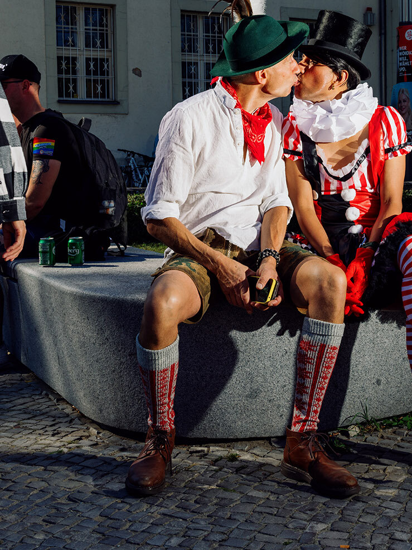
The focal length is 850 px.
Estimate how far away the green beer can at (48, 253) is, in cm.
475.4
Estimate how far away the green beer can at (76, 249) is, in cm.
477.7
